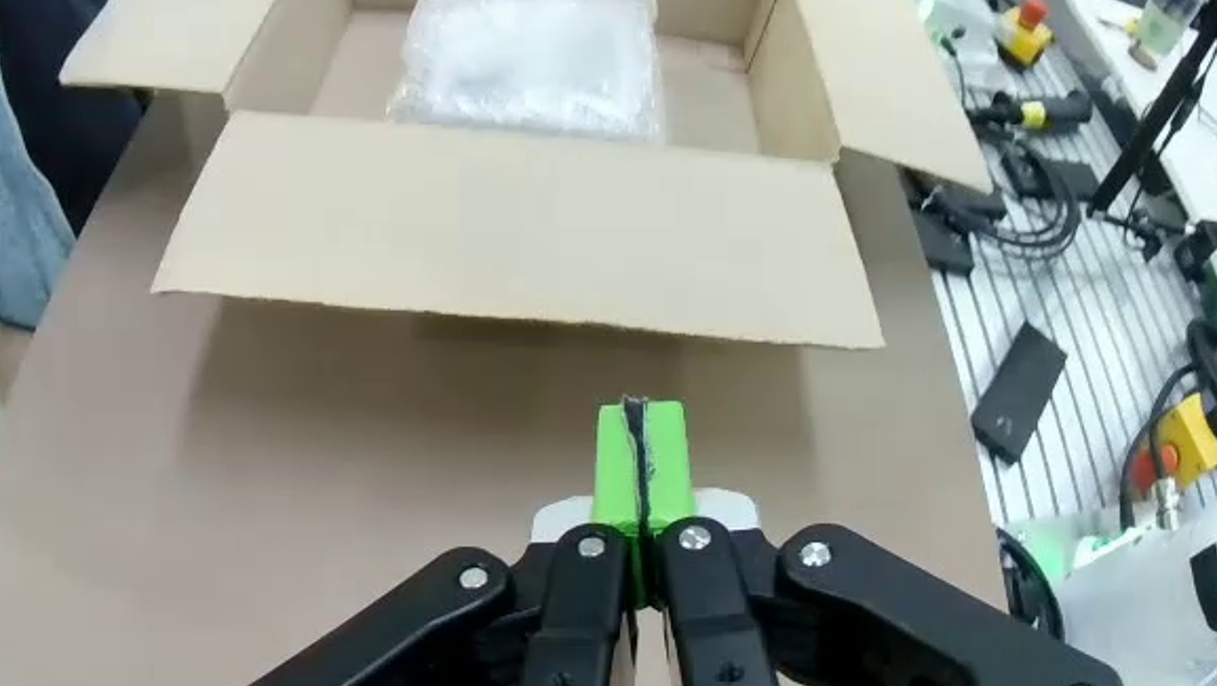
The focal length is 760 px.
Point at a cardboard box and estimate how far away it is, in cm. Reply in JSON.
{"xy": [266, 5], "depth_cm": 45.3}
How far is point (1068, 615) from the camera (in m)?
0.449
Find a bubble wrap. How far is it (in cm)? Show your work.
Position in the image: (524, 58)
Opposite edges: (406, 42), (654, 42)
Size in the image = 654 - 406 = 248 px
Actual size ≈ 17.1 cm
Distance = focal length * actual size / size in the image = 760 * 17.1 / 248 = 52.4 cm
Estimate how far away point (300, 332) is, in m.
0.428
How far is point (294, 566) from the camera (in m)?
0.340
